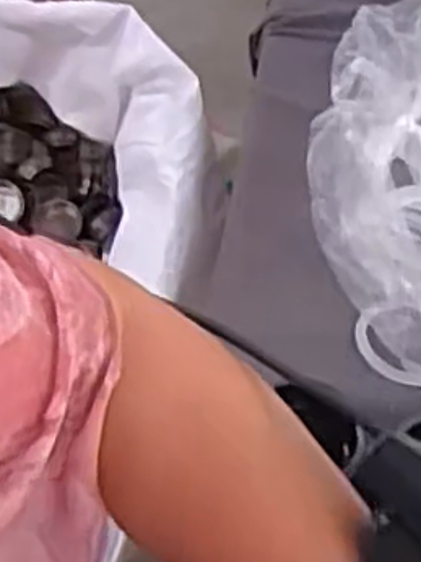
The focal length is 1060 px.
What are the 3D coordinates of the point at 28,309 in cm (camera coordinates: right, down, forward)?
(-6.3, 1.0, 37.1)

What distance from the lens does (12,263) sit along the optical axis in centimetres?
37.6

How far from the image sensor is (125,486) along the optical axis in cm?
40.0

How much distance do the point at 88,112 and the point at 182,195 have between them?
0.137m

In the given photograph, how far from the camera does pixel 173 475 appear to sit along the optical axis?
1.276ft

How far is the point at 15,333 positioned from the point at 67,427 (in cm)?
5.1

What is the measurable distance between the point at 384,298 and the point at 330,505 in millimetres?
202

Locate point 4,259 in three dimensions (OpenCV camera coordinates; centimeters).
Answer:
(-7.3, -0.8, 37.5)

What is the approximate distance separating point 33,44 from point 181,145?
0.523ft

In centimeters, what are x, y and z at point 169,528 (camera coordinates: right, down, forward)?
(-1.5, 8.9, 39.5)

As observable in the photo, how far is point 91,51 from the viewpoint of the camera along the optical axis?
0.781m

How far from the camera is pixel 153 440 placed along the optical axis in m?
0.391

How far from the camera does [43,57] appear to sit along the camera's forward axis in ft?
2.603

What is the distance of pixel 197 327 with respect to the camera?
1.413ft

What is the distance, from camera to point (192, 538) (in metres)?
0.389

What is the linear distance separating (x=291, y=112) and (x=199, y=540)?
1.221 ft

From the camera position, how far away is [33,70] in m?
0.806

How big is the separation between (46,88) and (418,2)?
31.0 centimetres
